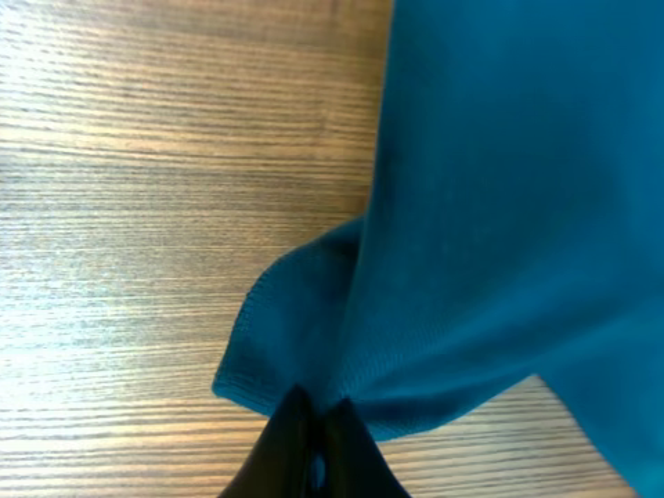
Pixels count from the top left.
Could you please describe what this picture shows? A dark gripper at the bottom edge is at a gathered part of a teal-blue cloth, which is over a brown wood-grain surface.
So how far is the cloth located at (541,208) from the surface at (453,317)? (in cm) 6.9
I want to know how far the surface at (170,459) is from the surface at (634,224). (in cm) 27.5
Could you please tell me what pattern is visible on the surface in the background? Streaky wood grain
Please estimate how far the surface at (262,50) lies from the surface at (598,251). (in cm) 19.5
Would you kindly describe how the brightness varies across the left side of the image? The left edge has bright, washed-out glare, especially towards the lower part, while the area further right is darker.
